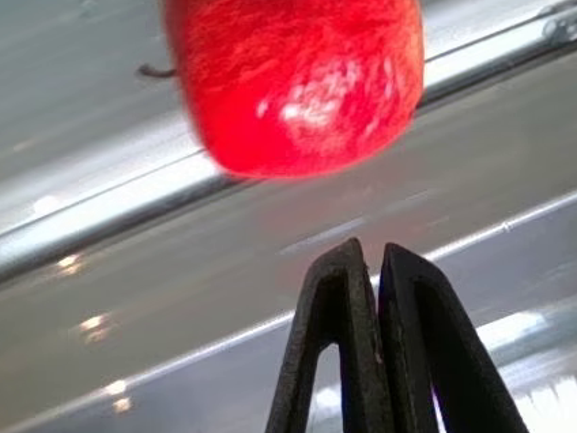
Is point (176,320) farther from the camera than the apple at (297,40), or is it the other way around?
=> point (176,320)
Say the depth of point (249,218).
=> about 354 millimetres
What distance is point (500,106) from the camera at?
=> about 355 millimetres
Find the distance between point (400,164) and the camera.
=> about 352 millimetres
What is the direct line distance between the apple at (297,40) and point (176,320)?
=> about 147 millimetres
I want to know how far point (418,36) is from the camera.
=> about 262 millimetres
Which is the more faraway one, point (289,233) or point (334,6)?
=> point (289,233)
